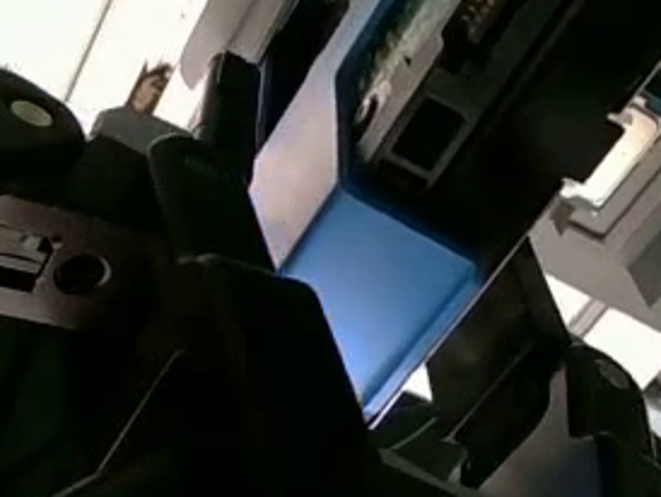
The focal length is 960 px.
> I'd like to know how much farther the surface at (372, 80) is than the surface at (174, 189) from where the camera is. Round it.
By about 0.02 metres.
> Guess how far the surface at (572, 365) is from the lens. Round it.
Somewhere near 0.12 metres.
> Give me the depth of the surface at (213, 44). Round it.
About 0.25 metres from the camera.
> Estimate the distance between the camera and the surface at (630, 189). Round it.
Roughly 0.27 metres from the viewpoint.
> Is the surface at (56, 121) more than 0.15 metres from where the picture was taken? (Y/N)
N
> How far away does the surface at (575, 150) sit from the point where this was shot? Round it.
Maybe 0.11 metres.
